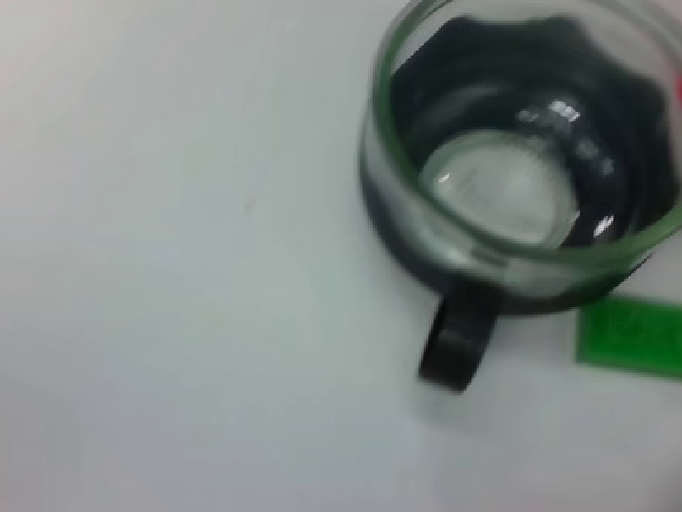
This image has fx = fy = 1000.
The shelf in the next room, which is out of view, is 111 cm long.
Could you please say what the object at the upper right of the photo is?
It is a clear cup with a dark band and a dark handle.
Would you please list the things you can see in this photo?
I can see a clear cup with a dark handle, a green block, a bit of something red at the right edge, and a pale surface.
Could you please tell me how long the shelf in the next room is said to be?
The shelf in the next room is said to be 111 cm long.
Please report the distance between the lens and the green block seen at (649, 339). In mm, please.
Roughly 254 mm.
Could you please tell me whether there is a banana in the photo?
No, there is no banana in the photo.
